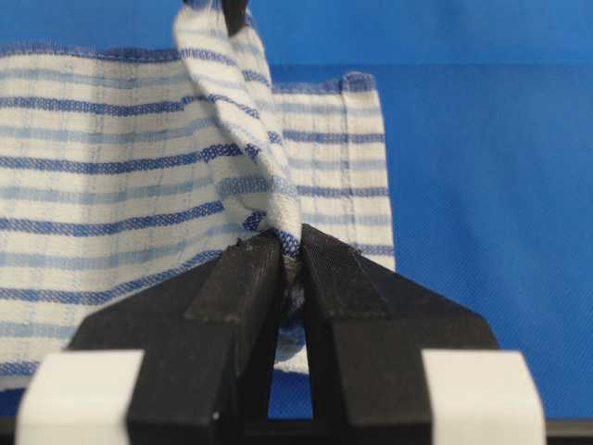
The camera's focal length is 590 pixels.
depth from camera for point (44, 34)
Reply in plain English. Measured from the camera, point (44, 34) is 279mm away.
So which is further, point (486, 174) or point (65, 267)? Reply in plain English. Measured from the camera, the farther of point (486, 174) and point (65, 267) is point (486, 174).
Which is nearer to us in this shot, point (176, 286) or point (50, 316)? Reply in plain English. Comparing how far point (176, 286) and point (50, 316) are from the camera, the nearer is point (176, 286).
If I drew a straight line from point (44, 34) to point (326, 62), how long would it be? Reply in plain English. Point (44, 34) and point (326, 62) are 135mm apart.
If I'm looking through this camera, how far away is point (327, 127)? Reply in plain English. The camera is separated from point (327, 127) by 257mm.
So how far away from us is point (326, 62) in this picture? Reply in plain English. Point (326, 62) is at a depth of 281mm.
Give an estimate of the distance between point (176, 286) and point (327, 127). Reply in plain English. Point (176, 286) and point (327, 127) are 168mm apart.
